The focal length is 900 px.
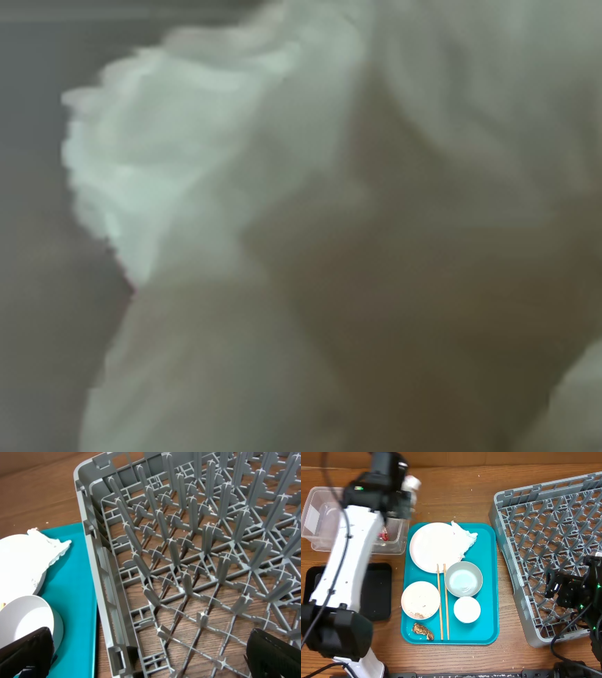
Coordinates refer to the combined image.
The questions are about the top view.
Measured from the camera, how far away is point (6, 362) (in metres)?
0.351

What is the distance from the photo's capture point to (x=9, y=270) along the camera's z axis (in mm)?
353

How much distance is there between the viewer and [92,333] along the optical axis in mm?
342

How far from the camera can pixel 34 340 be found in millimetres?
348
